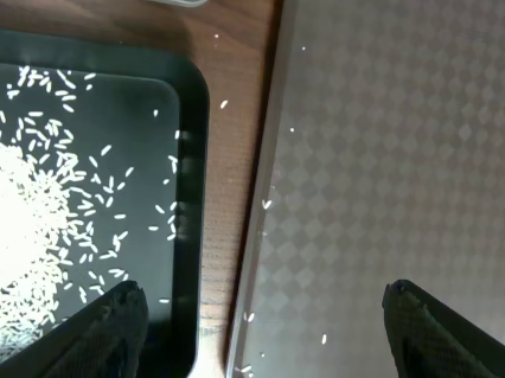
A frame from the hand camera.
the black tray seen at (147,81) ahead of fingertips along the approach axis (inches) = 6
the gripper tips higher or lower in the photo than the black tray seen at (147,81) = lower
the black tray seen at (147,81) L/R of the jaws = left
